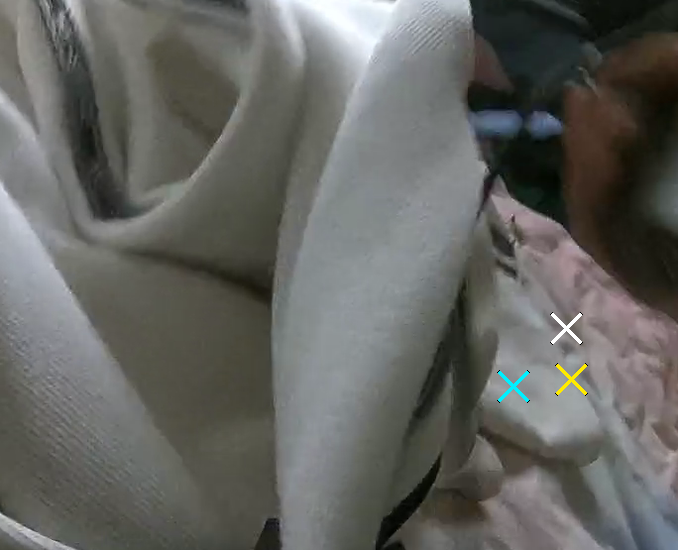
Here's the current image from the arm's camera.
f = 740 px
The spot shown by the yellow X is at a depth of seventeen inches.
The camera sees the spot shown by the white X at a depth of twenty inches.
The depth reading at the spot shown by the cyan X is fifteen inches.
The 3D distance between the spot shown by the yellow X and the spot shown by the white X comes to three inches.
